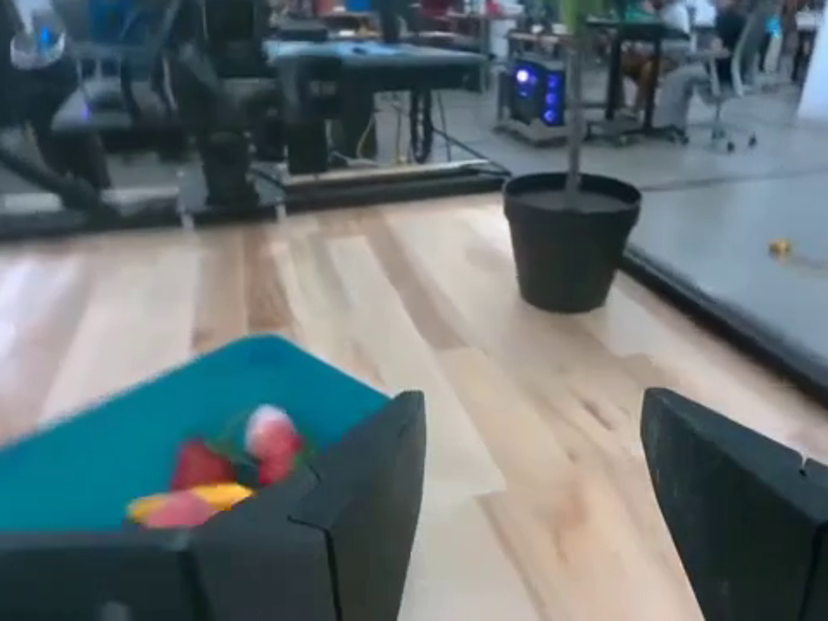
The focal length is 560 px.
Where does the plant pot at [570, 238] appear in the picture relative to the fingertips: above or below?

above

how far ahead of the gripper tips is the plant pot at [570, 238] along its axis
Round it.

about 36 centimeters

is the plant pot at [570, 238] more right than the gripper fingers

yes

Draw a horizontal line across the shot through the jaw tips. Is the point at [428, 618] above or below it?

below

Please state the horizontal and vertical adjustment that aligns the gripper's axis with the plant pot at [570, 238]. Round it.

6 centimeters right, then 5 centimeters down

